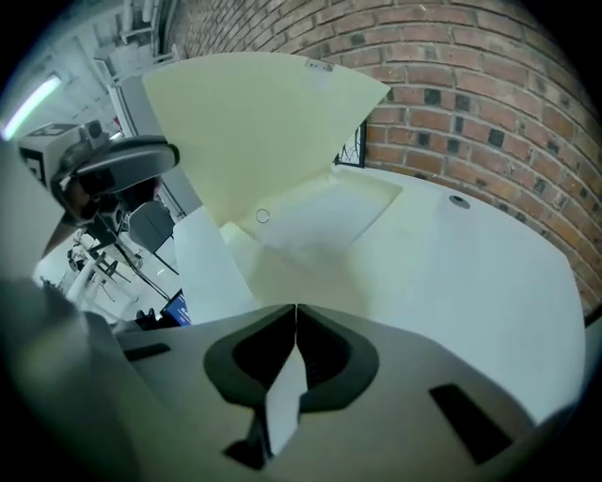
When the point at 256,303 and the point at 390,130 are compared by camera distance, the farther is the point at 390,130.
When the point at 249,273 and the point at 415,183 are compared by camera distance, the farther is the point at 415,183.
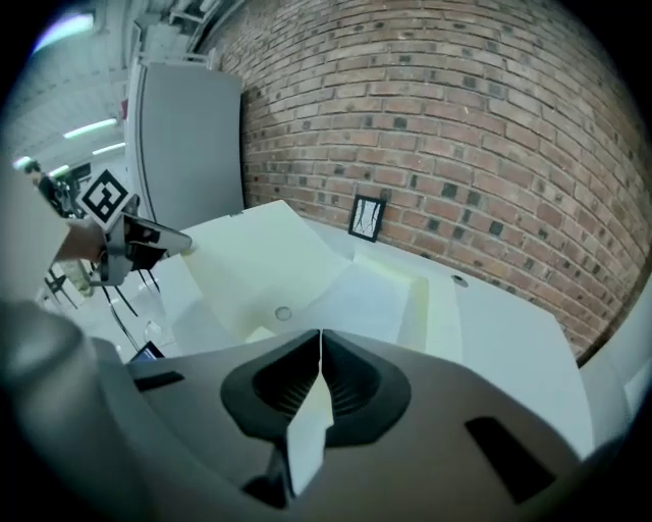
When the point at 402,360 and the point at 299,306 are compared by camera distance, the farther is the point at 299,306.
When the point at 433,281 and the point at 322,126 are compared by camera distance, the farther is the point at 322,126.
